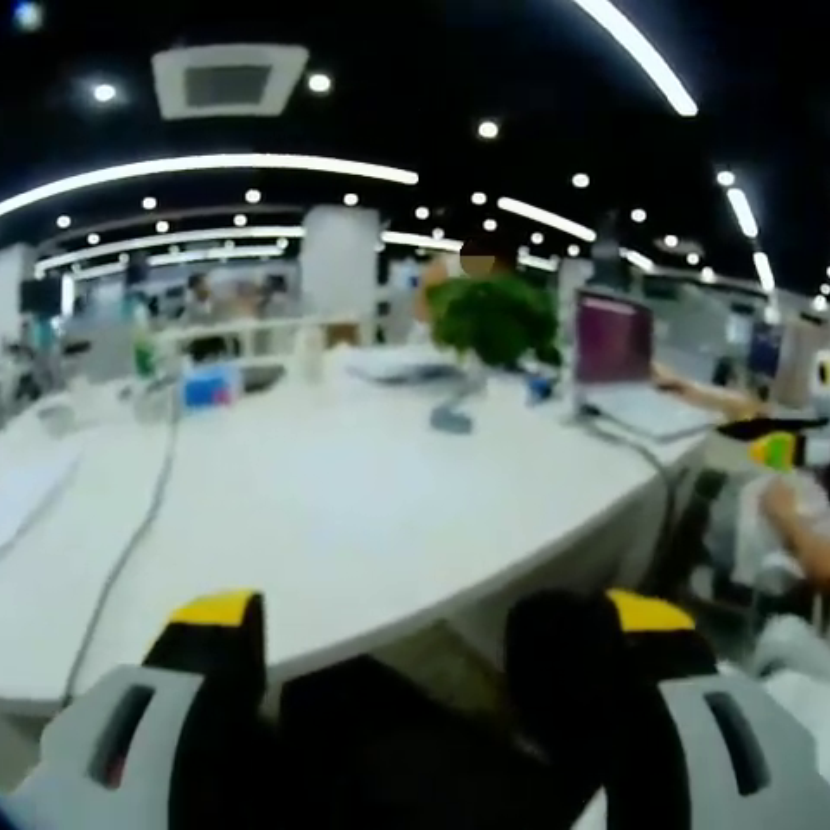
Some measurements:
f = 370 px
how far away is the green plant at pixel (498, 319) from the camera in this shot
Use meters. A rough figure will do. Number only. 0.74
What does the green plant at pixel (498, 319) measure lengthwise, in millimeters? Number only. 284
